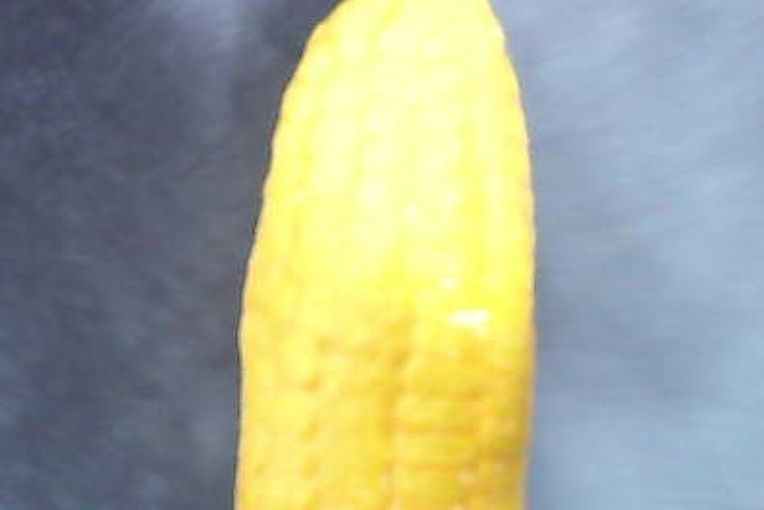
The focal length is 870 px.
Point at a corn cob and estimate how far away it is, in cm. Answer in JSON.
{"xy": [384, 408], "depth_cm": 9.7}
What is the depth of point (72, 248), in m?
0.143
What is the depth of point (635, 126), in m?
0.151
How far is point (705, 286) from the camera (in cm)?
15.6
